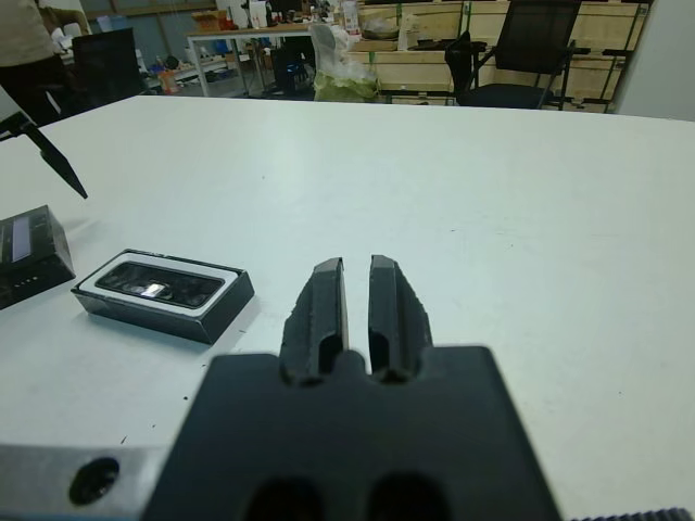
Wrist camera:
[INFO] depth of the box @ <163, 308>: 0.19 meters
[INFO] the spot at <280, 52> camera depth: 3.32 meters
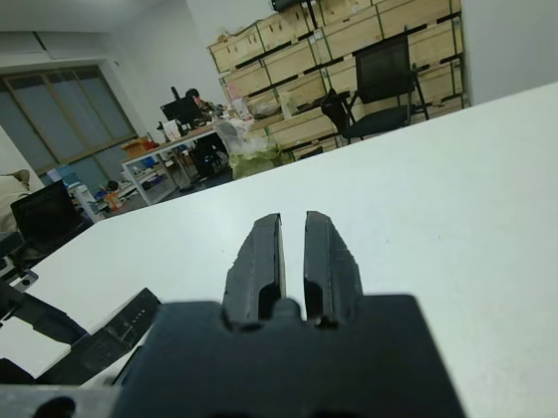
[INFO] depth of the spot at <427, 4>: 2.17 meters
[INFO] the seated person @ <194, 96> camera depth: 3.85 meters
